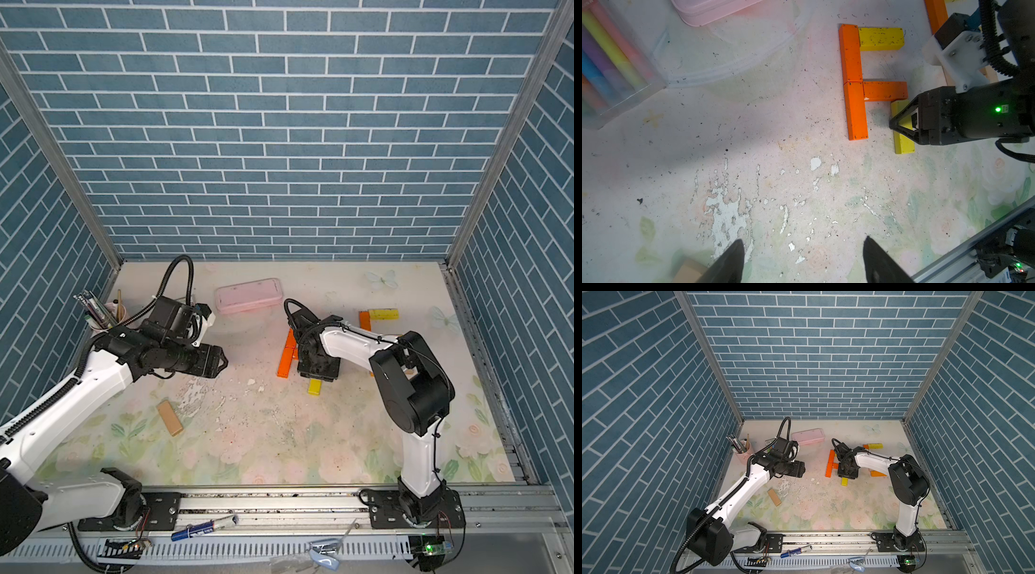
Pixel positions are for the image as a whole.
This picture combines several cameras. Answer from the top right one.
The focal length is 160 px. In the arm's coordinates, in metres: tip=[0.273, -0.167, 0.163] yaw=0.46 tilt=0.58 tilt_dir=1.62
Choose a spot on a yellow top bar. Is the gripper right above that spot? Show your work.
Yellow top bar: at (881, 39)
Going straight down, the gripper lands at: (778, 192)
Error right in the image ≈ 0.171 m
Error up in the image ≈ 0.240 m
Image right, in the arm's axes = (cos(yaw), sin(yaw)) = (cos(0.46), sin(0.46)) = (0.896, 0.444)
Image up, in the arm's axes = (-sin(yaw), cos(yaw)) = (-0.444, 0.896)
Move = error right × image right + error up × image up = 0.171 × (0.896, 0.444) + 0.240 × (-0.444, 0.896) = (0.047, 0.291) m
New position = tip + move = (0.273, -0.167) + (0.047, 0.291) = (0.320, 0.124) m
Distance to move = √(0.047² + 0.291²) = 0.295 m
Lined up (within 0.02 m)? 0.295 ≥ 0.02, so no
